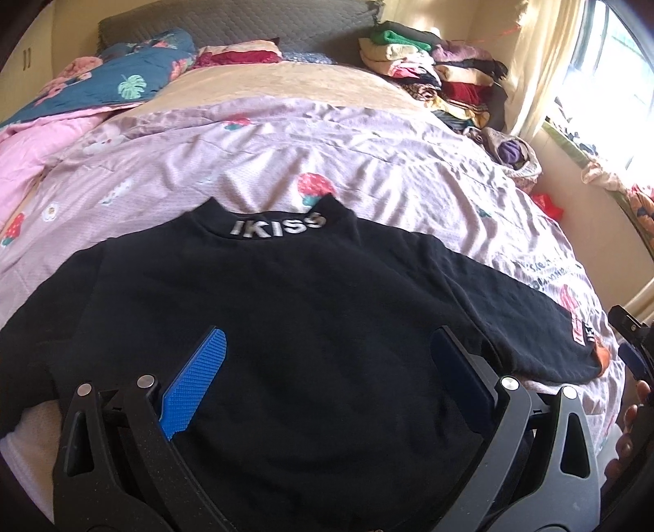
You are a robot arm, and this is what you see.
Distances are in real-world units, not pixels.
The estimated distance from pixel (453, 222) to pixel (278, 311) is 273 mm.
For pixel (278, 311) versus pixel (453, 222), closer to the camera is pixel (278, 311).
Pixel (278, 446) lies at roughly 129 mm from the camera.
